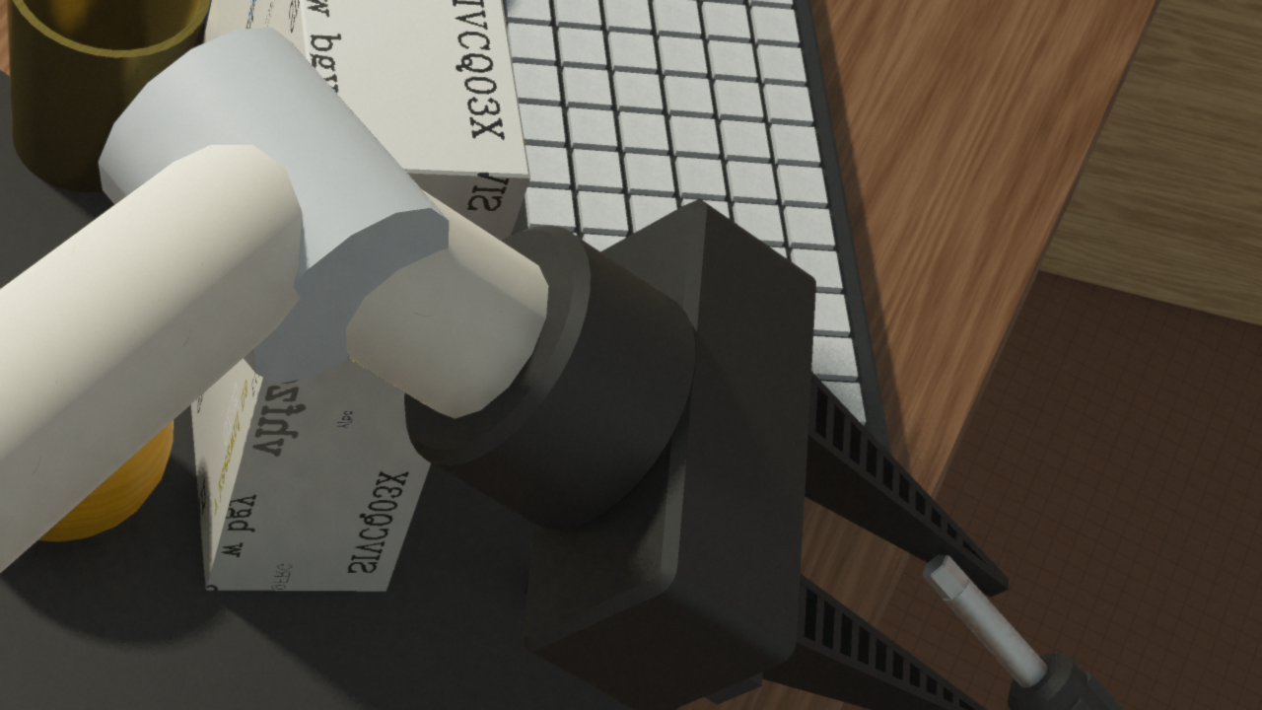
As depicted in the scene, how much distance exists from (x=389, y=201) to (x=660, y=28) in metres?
0.453

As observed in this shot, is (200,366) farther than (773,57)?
No

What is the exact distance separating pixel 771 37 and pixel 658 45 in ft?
0.145

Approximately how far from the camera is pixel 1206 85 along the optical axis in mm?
2112

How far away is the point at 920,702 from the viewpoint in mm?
887

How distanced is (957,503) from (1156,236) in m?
0.249

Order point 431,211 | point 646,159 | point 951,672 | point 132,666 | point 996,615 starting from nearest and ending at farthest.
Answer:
point 431,211, point 996,615, point 132,666, point 646,159, point 951,672

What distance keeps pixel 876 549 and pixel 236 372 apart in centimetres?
24.4

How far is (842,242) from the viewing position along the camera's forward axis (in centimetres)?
116.1

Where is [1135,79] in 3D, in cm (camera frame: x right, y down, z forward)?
(32.7, -17.9, 211.4)

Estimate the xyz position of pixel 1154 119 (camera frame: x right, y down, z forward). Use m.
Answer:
(0.344, -0.155, 2.142)

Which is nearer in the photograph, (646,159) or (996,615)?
(996,615)

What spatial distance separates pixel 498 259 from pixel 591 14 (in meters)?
0.404

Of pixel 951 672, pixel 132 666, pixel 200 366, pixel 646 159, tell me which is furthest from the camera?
pixel 951 672

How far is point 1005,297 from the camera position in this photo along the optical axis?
1.185 meters

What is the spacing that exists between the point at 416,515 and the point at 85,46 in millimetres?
185

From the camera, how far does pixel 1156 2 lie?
1298 millimetres

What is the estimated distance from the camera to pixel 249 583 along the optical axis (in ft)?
3.371

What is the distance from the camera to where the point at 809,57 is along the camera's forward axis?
1.210 m

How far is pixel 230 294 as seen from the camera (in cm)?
71.7

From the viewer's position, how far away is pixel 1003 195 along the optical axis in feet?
3.985

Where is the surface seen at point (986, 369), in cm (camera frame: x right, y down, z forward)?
(12.7, 0.5, 116.3)

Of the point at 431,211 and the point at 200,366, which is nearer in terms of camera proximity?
the point at 200,366
